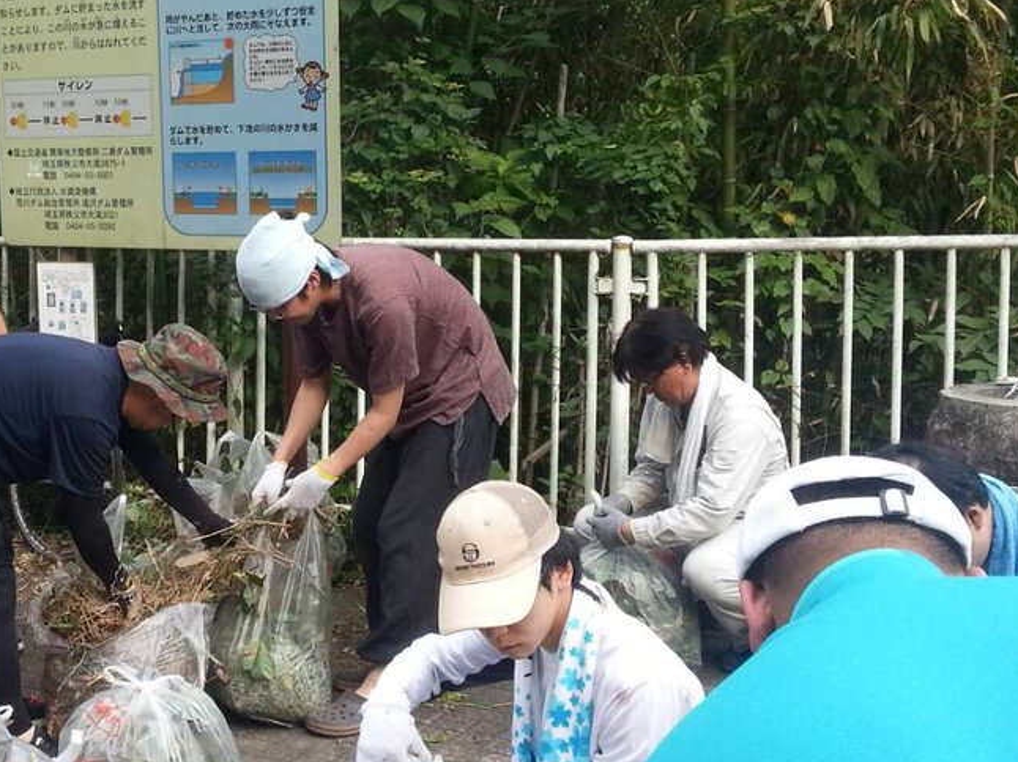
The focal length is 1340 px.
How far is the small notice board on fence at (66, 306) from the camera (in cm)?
491.4
